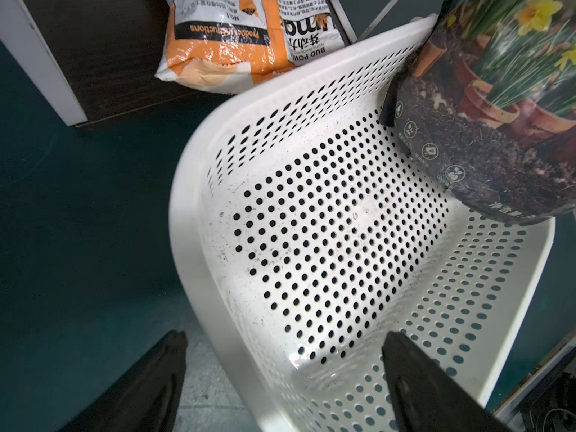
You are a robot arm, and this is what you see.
Say how much deeper point <16, 296> sits than the white perforated basket located at <185, 224>. In cm, please. -> 3.7
Where along the depth axis is point <119, 174>, counting from the camera, in cm? -> 17.1
Distance of point <227, 155> from camera < 30 cm? (yes/no) -> Yes.
How much farther off is point <83, 386> than point <424, 357>, in cm? -> 7.0
Distance of point <227, 155> relative to the white perforated basket located at <185, 224>, in cm? -> 6.3
How far is point <83, 386> away from point <16, 296>, in cm? -> 6.4
distance from camera to point <571, 381>, in cm? -> 34.5
In three-dimensional space, how far apart are point <571, 381> and point <424, 357>, in cm? -> 46.9
